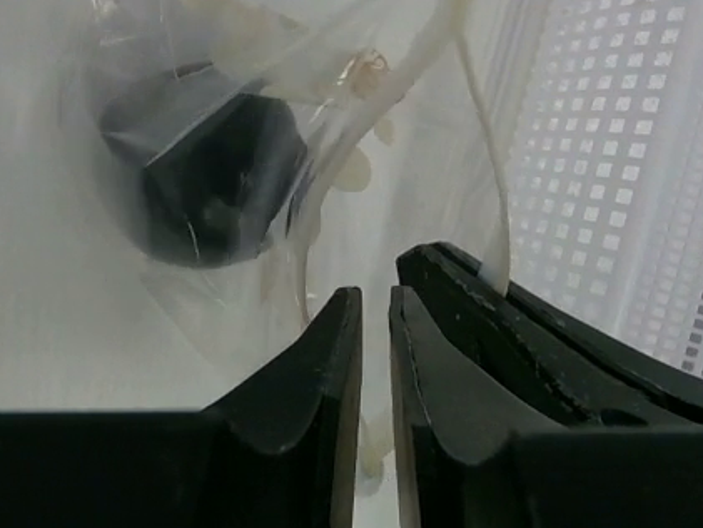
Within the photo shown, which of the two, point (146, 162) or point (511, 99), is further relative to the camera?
point (511, 99)

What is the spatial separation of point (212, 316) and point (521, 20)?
22.9cm

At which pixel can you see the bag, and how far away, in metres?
(328,71), 0.267 metres

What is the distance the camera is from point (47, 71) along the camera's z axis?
196 millimetres

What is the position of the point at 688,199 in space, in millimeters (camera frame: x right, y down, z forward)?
(254, -48, 480)

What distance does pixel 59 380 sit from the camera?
22.5 centimetres

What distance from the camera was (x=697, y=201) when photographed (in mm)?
477

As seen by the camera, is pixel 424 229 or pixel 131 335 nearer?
pixel 131 335

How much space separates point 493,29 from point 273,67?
142 millimetres

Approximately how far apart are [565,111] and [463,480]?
0.307 meters

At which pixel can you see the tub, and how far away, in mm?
(662,102), 267 mm

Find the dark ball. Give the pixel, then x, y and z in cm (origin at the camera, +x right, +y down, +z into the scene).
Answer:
(206, 177), at (-5.0, -3.0, 22.5)

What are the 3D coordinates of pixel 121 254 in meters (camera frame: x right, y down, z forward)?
(-0.080, -0.003, 0.227)

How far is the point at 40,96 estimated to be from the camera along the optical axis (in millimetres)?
197

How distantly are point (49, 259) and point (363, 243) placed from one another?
139mm

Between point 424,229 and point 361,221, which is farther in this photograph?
point 424,229

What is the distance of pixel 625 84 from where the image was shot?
0.289 m

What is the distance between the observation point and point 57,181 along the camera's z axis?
0.207 m

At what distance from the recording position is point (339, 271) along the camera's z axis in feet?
0.982

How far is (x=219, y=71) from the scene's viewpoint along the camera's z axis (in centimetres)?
22.9
